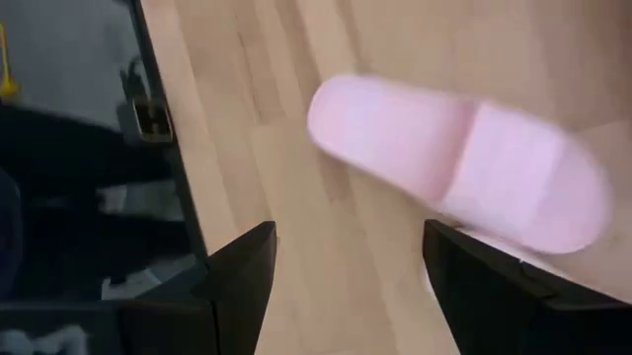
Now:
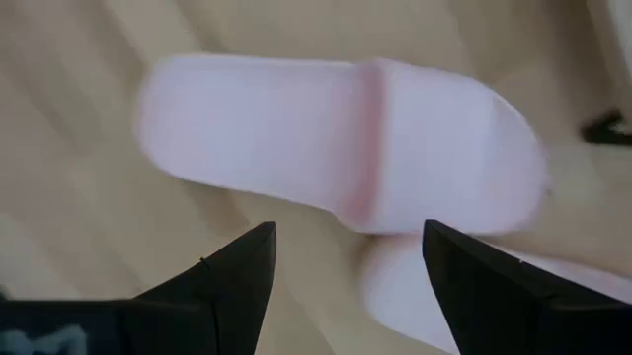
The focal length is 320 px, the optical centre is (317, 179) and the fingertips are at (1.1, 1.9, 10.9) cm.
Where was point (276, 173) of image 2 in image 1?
[382, 162]
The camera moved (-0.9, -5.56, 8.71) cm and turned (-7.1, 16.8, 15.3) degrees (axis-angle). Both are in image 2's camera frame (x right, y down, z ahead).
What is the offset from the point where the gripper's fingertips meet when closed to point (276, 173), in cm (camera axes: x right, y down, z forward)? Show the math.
Same point in image 1: (382, 162)
Lens distortion: small
With the camera's turn undone = (382, 162) rotated by (7.1, -16.8, -15.3) degrees = (276, 118)
Parallax in y = 118 − 173 = -55 px
Pixels from centre = 118 − 179 = -61 px
Depth = (focal length × move down − pixels from centre × move ahead) / parallax = (320 × (-5.56) − (-61) × 8.71) / (-55) = (-1779.2 − (-531.31)) / (-55) = -1247.89 / (-55) = 22.7 cm
Right of the camera = (x − centre x) × depth / focal length = (276 − 317) × 22.7 / 320 = -2.9 cm
Down from the camera = (y − centre y) × depth / focal length = (173 − 179) × 22.7 / 320 = -0.4 cm
From the fingertips = (right, down, depth) − fingertips = (-2.9, -0.4, 22.7) − (1.1, 1.9, 10.9) = (-4.0, -2.3, 11.8) cm
Is that point where the fingertips would close? no
